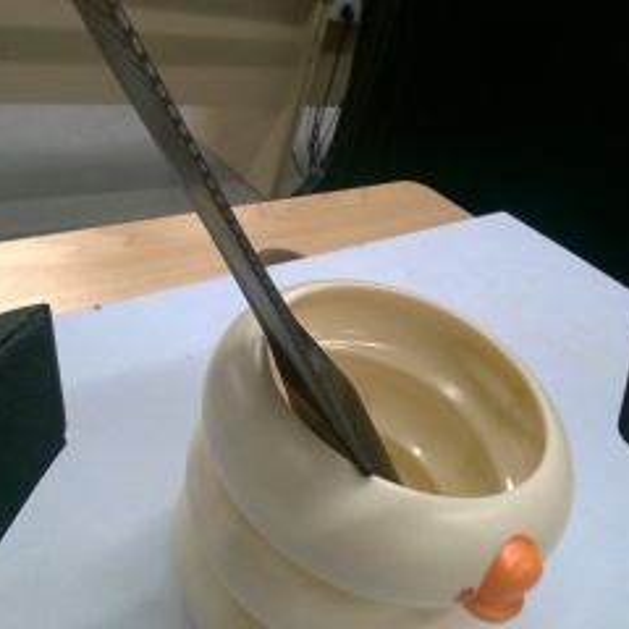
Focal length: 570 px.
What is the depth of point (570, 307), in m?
0.409
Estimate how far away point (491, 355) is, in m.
0.172
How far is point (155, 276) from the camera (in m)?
0.358
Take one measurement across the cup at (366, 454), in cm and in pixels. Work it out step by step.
Physical span ≈ 10.2 cm
Edge pixels: (190, 454), (570, 454)
Span in the image = 570 − 190 = 380 px
